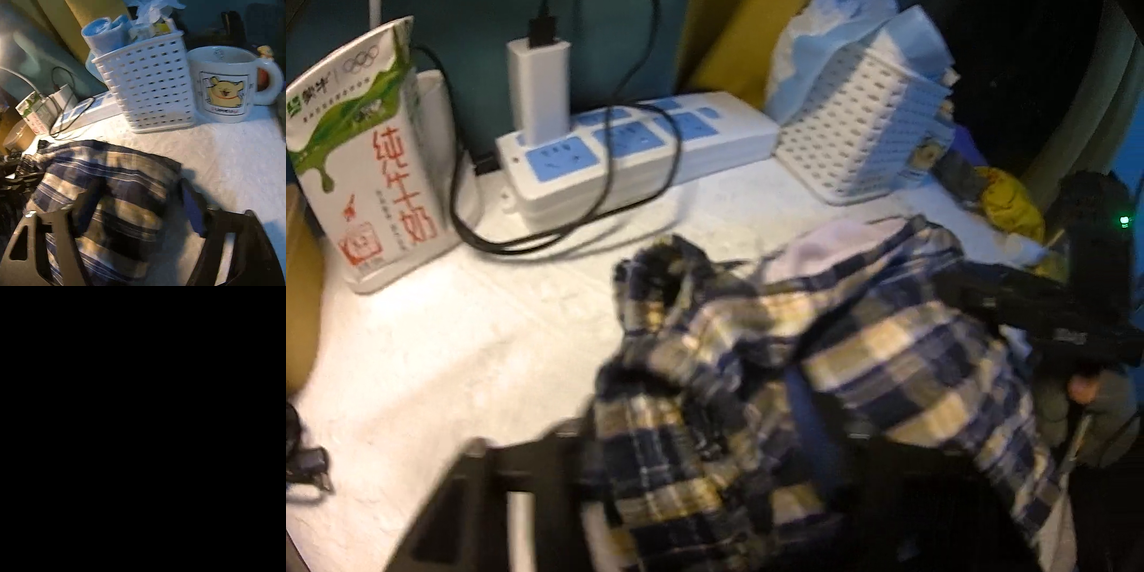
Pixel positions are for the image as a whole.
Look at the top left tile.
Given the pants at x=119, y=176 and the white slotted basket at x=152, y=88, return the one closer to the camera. The pants
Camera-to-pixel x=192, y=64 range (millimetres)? 126 millimeters
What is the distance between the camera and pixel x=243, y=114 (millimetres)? 137 millimeters
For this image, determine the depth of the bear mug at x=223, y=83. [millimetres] 118 millimeters
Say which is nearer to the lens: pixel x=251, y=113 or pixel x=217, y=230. Pixel x=217, y=230
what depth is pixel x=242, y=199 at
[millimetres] 93 millimeters
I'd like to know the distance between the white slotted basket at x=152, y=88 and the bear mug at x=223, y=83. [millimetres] 79 millimeters
